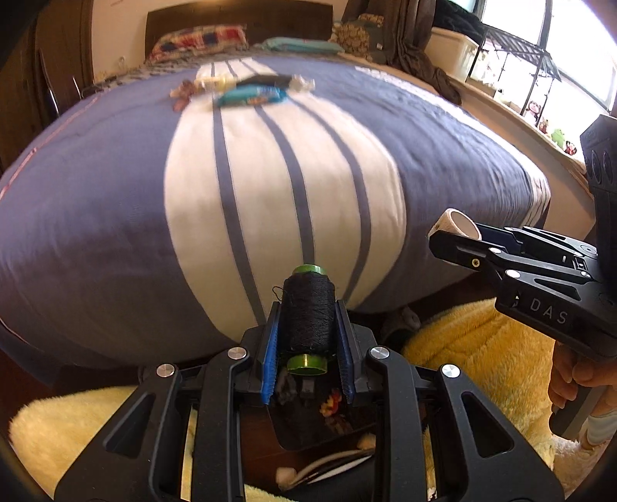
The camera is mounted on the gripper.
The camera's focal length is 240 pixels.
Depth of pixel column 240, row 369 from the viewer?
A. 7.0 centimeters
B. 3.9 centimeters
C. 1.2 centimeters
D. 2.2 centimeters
A. 7.0 centimeters
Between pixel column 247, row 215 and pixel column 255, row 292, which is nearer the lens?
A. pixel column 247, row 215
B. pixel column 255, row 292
A. pixel column 247, row 215
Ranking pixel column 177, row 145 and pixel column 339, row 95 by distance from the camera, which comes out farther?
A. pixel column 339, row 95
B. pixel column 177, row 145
A. pixel column 339, row 95
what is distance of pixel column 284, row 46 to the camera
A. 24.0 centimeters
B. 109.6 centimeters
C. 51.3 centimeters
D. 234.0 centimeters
B. 109.6 centimeters
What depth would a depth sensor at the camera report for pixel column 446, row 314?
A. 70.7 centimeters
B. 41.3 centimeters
B. 41.3 centimeters
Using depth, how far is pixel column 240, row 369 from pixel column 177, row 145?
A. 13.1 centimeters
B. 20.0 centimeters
B. 20.0 centimeters
